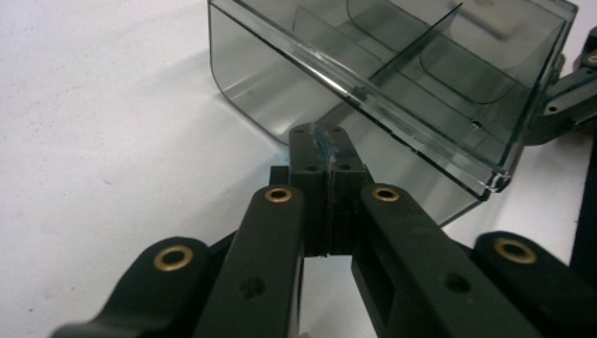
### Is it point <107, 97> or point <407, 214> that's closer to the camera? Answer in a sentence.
The closer one is point <407, 214>.

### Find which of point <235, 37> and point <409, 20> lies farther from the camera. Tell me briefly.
Point <409, 20>, by depth.

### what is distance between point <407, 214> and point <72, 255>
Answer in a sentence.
I'd say 10.5 cm.

